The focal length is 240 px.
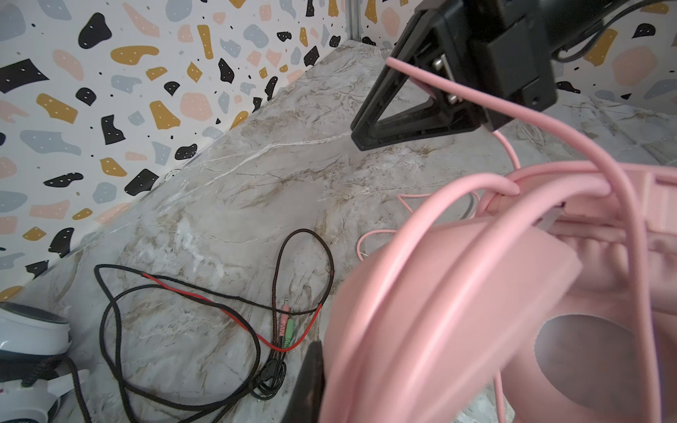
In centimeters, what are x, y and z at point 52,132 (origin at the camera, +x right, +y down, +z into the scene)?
(-41.3, -12.6, 34.8)

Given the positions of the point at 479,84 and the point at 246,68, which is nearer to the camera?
the point at 479,84

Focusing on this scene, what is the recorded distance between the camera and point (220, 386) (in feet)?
0.895

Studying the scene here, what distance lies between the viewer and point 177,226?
1.316 feet

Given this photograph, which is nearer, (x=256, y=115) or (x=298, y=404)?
(x=298, y=404)

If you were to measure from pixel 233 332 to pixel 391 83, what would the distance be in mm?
308

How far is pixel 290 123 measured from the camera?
507 mm

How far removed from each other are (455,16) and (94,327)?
50.3 cm

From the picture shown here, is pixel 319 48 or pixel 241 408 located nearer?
pixel 241 408

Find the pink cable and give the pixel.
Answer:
[527,111]

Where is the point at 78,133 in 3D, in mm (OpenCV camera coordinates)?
(-398, -130, 369)

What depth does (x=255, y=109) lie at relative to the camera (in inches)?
23.02

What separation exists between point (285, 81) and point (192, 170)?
1.060 feet

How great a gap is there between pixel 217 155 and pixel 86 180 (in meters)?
0.207

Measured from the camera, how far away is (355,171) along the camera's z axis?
1.358 ft

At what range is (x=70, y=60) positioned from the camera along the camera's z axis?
13.05 inches

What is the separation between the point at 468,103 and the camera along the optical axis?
142mm

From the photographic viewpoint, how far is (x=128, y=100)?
398 mm
